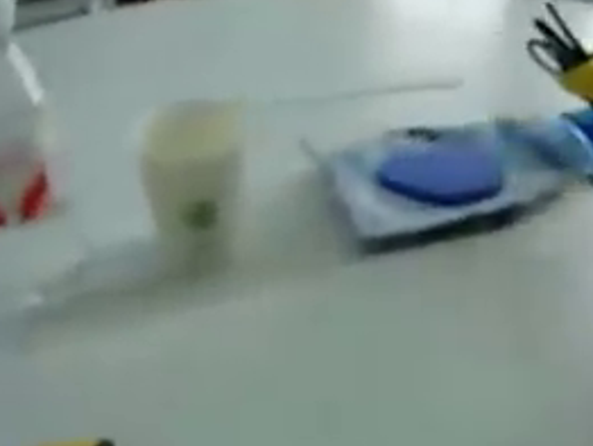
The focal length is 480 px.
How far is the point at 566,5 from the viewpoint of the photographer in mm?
1116

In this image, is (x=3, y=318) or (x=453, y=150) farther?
(x=453, y=150)

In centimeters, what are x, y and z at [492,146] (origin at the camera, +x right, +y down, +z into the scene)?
(16.7, -6.8, 38.7)

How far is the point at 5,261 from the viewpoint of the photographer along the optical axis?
0.960 feet

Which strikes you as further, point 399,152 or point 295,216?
point 399,152

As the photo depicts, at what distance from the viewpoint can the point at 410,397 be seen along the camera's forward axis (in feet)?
0.70

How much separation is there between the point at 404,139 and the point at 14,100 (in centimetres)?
30.1

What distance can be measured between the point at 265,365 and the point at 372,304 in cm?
7.0

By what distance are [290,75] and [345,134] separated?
0.15 m

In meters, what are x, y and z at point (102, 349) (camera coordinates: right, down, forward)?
(-0.106, 0.065, 0.238)

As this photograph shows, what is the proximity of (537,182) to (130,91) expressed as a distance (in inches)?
16.91

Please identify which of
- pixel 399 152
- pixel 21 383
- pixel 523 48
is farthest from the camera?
pixel 523 48

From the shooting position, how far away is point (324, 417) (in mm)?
207

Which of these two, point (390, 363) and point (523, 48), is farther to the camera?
point (523, 48)

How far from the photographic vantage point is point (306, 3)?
2.761ft

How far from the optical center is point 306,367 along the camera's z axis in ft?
0.75

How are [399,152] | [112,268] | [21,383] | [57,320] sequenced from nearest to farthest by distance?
[21,383] → [57,320] → [112,268] → [399,152]

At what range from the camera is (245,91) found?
49.6cm

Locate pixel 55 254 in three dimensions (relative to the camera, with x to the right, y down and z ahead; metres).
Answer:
(-0.166, 0.019, 0.298)

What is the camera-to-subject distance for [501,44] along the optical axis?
68.1 centimetres

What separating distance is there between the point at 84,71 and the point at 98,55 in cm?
6.5

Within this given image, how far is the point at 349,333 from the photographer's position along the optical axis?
24.6cm

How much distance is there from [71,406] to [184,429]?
62 mm
